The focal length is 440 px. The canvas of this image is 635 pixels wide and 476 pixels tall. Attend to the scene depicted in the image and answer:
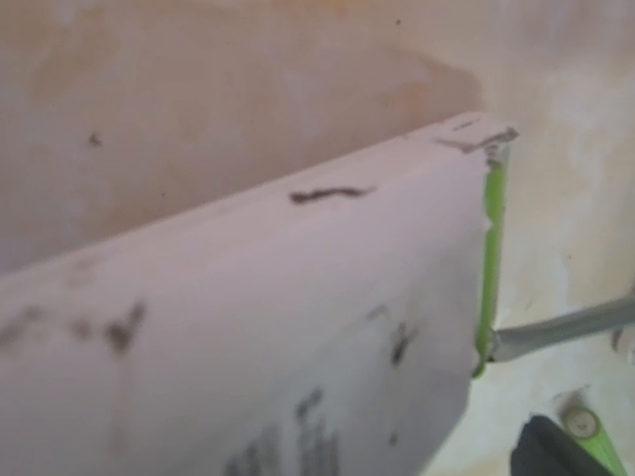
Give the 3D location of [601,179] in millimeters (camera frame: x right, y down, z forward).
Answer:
(75, -15, 117)

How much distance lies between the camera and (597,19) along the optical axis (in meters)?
0.099

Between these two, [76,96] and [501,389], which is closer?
[76,96]

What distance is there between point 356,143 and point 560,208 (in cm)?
6.1

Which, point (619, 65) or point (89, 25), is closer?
point (89, 25)

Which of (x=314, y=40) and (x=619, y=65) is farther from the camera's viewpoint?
(x=619, y=65)

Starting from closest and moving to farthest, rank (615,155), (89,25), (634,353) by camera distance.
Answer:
(89,25) → (615,155) → (634,353)

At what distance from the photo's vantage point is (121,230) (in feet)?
0.281

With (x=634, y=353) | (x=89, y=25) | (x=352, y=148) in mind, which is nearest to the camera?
(x=89, y=25)

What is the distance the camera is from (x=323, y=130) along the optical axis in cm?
9.0

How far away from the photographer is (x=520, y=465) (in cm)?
9.9

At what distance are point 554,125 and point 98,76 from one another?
0.334ft

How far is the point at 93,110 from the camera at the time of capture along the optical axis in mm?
77

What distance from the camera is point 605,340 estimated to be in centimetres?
14.0

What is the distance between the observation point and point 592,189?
117 millimetres

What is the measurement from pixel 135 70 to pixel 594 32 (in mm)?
102

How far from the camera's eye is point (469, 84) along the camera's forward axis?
0.096 m

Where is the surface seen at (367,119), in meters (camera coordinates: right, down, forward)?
(0.010, -0.024, 0.092)

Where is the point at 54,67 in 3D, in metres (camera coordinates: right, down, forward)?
(-0.046, -0.028, 0.072)

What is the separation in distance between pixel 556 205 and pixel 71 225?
114 millimetres

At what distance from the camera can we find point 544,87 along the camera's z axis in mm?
102

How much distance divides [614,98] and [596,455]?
0.100 meters
